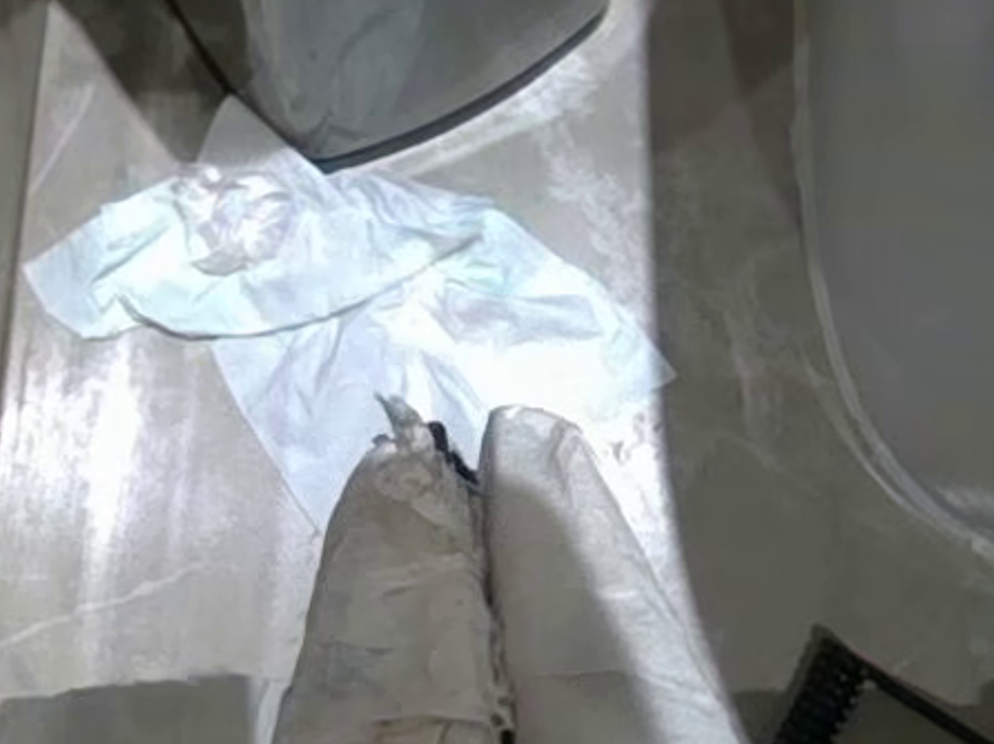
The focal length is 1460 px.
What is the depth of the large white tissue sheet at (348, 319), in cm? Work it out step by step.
Physical span ≈ 13.5 cm
Edges: (258, 435), (449, 191)
Apparent span = sqrt((449 - 258)^2 + (435 - 191)^2) = 310 px
Distance = focal length * physical span / apparent span = 1460 * 13.5 / 310 = 63.6 cm
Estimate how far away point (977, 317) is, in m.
0.550
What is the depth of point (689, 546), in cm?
64.2
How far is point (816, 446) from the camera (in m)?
0.646
